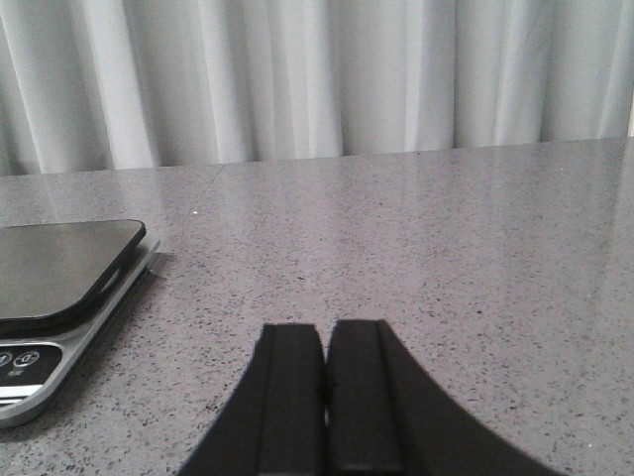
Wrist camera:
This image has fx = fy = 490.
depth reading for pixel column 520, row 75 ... 660mm
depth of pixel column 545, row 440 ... 213mm
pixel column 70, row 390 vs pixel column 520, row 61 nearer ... pixel column 70, row 390
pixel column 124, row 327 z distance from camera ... 317mm
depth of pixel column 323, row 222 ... 464mm
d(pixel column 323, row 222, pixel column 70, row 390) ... 261mm
